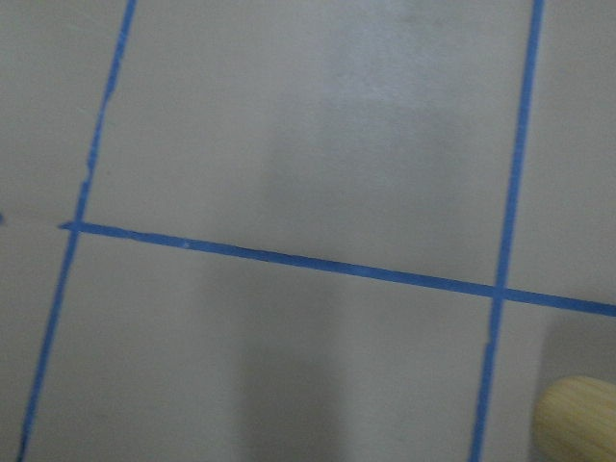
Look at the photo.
Let me know the depth of pixel column 37, row 214.

44.0 cm

distance from camera to pixel column 260, row 355?

40.2 cm

Now find how far pixel column 338, row 247 is from pixel column 97, row 418.

27.1 cm

What's the range from the camera to pixel column 97, row 418?

40.8 cm

I need the actual distance from pixel column 346, row 390 to pixel column 260, row 355, not the on-screen one.

8.2 cm

Measure how far pixel column 572, row 171 and pixel column 37, row 214 are from each other.

50.7 cm

